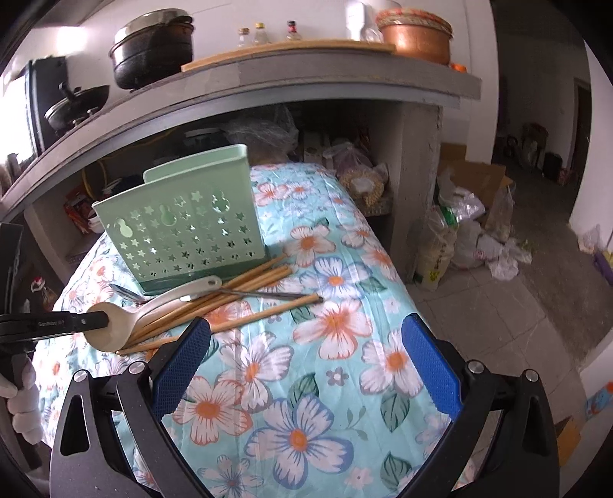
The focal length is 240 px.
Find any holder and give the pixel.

(x=184, y=233)

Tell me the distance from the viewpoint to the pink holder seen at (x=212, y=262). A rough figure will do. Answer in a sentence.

I can't tell, because I don't see any pink holder.

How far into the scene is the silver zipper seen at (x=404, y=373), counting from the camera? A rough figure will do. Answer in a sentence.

I can't see the silver zipper here.

